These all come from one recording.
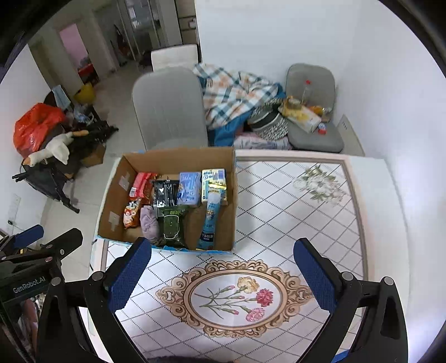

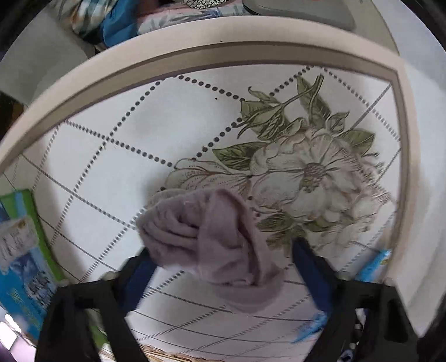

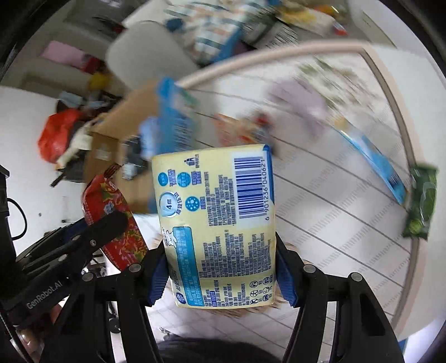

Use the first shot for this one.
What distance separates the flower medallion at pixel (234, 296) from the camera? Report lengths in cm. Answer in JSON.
{"estimate_cm": 35.2}
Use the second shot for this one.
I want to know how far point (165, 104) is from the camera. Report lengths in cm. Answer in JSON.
{"estimate_cm": 9.8}
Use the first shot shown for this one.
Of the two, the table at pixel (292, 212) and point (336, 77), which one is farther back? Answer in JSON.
{"estimate": "point (336, 77)"}
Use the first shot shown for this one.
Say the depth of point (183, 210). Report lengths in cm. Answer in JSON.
{"estimate_cm": 41.3}
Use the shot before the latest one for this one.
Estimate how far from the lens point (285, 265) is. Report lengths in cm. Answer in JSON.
{"estimate_cm": 12.2}
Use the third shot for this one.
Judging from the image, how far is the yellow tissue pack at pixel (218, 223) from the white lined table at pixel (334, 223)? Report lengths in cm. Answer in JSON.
{"estimate_cm": 21.5}
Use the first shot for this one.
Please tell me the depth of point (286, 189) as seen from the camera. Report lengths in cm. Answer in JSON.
{"estimate_cm": 47.0}
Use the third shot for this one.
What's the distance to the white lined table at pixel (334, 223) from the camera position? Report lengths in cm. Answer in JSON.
{"estimate_cm": 21.1}
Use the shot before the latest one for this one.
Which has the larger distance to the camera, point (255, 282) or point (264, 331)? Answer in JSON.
{"estimate": "point (264, 331)"}
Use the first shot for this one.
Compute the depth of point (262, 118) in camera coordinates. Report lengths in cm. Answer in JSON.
{"estimate_cm": 92.4}
